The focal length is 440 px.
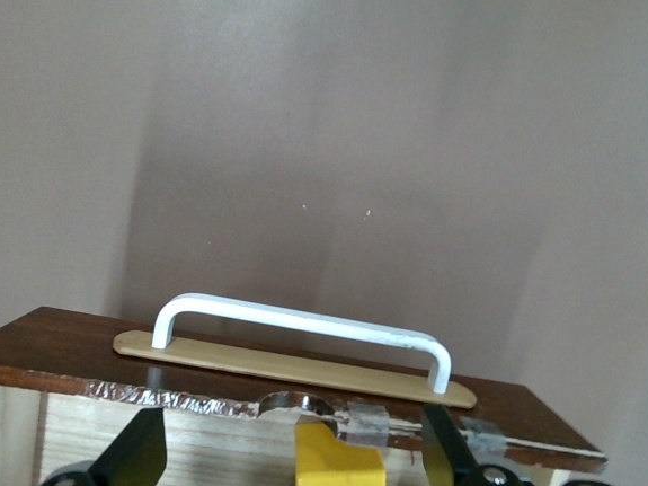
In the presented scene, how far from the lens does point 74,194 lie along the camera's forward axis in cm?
35.2

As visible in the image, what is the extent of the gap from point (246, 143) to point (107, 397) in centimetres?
22.2

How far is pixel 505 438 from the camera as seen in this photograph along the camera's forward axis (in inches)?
8.53

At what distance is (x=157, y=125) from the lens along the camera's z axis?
346 millimetres

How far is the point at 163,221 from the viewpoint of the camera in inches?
14.22

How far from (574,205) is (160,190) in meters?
0.357

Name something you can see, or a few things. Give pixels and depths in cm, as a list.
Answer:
- handle [303,326]: 23.4 cm
- block [340,478]: 22.8 cm

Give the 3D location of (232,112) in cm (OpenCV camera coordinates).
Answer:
(-7.3, -10.4, 34.9)

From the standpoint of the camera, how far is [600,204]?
38.7cm

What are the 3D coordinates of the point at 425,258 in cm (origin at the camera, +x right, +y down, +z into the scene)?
(8.9, 1.4, 38.5)

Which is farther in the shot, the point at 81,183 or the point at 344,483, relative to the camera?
the point at 81,183

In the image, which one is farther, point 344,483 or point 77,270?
point 77,270

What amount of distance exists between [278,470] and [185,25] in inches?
12.91

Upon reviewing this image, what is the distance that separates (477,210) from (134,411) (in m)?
0.306

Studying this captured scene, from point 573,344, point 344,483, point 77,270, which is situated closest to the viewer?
point 344,483

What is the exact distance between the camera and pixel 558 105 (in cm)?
36.6

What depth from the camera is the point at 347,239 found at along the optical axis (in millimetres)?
376

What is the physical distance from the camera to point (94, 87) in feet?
1.107
